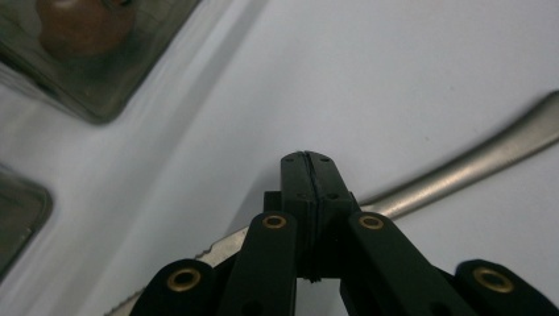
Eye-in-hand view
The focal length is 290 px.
deeper of the spot at pixel column 102, row 300 and the spot at pixel column 230, row 95: the spot at pixel column 230, row 95
farther from viewpoint the spot at pixel column 34, row 249 vs the spot at pixel column 177, row 30: the spot at pixel column 177, row 30
distance camera to the spot at pixel column 106, row 104: 4.6 inches
distance from camera to the spot at pixel column 173, row 115: 4.9 inches
depth of the spot at pixel column 539, row 253: 4.1 inches
measured distance the spot at pixel column 102, row 300 to the spot at pixel column 34, row 249: 1.3 inches
